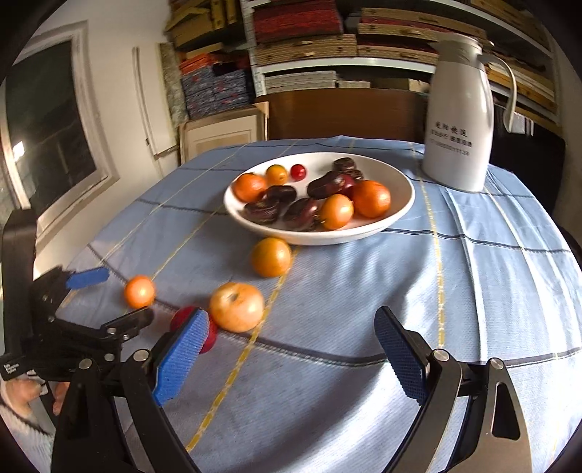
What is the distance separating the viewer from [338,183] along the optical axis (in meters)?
0.231

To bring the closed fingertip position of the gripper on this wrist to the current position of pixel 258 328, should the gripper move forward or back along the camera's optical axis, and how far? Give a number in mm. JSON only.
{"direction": "forward", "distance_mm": 47}

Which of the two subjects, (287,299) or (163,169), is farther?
(163,169)

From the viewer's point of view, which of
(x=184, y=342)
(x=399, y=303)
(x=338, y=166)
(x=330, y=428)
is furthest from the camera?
(x=338, y=166)

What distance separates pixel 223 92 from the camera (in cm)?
114.4

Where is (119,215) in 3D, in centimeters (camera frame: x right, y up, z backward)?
(-39.4, 7.4, -39.3)

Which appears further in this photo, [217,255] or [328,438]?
[217,255]

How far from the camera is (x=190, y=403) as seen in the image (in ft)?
0.411

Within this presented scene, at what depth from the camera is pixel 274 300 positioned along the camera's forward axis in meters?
0.196

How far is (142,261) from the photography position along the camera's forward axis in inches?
10.44

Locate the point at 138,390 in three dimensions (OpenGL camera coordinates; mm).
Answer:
(-50, -47, -49)

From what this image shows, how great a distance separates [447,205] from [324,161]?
8.95 inches

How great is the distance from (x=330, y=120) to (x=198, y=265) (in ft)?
3.536

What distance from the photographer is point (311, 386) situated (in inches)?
5.29

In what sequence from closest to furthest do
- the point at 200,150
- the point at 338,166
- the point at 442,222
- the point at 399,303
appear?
the point at 399,303 → the point at 442,222 → the point at 338,166 → the point at 200,150

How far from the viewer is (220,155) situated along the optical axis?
588mm

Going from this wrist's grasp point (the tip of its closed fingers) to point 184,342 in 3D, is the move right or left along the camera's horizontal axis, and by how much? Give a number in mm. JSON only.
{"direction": "left", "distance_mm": 48}

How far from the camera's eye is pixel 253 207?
10.27 inches

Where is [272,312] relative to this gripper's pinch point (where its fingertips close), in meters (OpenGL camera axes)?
(-0.018, -0.019, -0.057)

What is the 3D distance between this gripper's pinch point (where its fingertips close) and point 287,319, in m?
0.056

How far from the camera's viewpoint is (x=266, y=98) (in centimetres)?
104.5

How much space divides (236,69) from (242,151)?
1.071 metres

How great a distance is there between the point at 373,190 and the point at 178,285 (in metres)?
0.243

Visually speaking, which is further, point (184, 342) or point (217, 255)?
point (217, 255)

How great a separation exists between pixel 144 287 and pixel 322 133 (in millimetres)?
1134

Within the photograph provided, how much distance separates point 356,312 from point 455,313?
0.094 m

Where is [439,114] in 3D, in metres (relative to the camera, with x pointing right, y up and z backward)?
(0.253, 0.230, -0.273)
